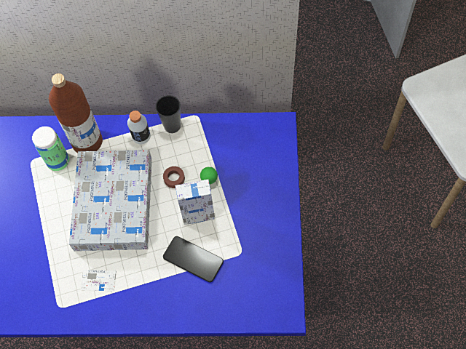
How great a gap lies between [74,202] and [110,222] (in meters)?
0.114

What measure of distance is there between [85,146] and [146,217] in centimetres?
27.4

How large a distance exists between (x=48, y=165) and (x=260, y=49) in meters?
0.721

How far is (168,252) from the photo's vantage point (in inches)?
69.26

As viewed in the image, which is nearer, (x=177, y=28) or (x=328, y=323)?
(x=177, y=28)

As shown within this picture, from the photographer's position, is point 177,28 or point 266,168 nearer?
point 266,168

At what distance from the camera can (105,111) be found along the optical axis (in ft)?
7.911

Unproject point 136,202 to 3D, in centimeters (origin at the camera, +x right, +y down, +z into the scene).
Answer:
(-25.0, 7.3, 177.4)

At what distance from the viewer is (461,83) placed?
240.6 centimetres

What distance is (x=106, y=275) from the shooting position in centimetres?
174.6

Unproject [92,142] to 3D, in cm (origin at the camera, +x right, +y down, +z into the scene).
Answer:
(-38.2, -8.8, 185.8)

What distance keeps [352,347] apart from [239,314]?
92.6 centimetres

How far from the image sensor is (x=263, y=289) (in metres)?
1.718

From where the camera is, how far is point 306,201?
272.9 centimetres

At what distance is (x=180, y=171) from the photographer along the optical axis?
72.80 inches

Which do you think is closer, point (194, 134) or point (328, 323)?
point (194, 134)

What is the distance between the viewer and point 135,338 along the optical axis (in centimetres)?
251.2
